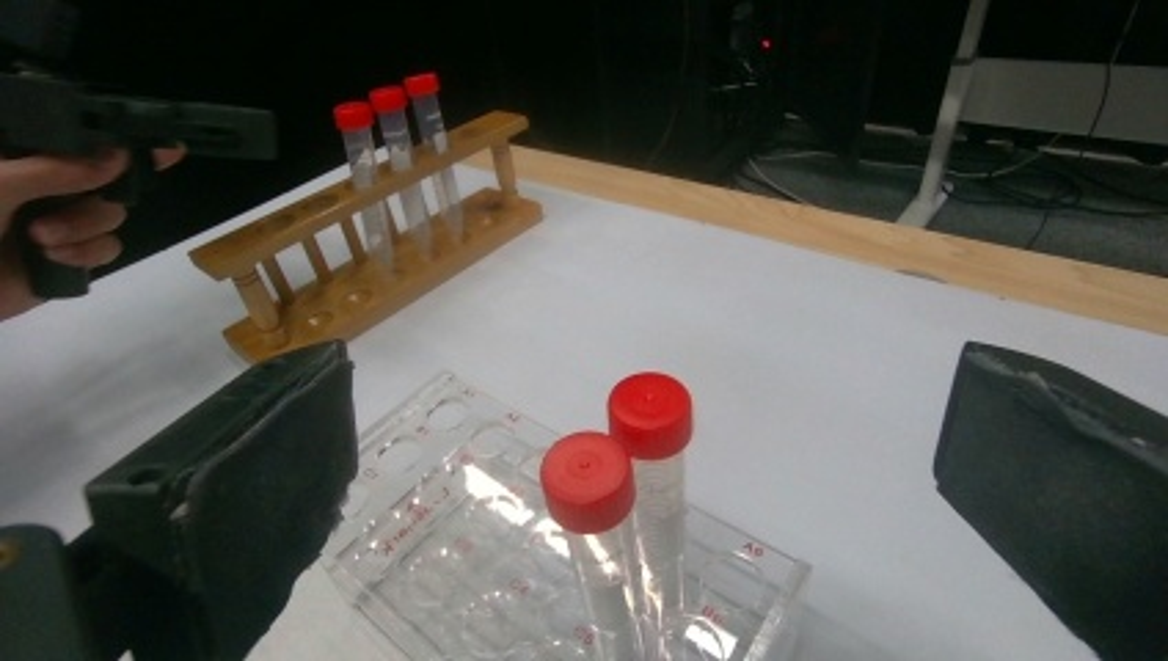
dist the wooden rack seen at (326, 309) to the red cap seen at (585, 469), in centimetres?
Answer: It's about 32cm.
